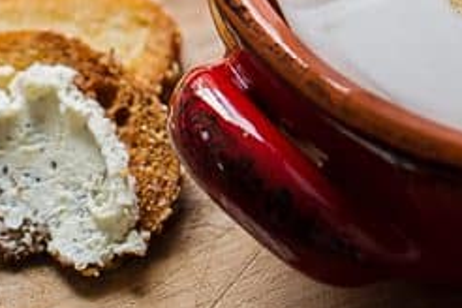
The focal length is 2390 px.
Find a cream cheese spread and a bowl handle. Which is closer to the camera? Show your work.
Cream cheese spread: pixel (44, 168), depth: about 48.7 cm
Bowl handle: pixel (275, 183), depth: about 43.2 cm
Comparison: 43.2 < 48.7
Closer: bowl handle
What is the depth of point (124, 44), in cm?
52.5
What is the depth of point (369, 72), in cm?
41.5
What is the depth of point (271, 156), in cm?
43.3
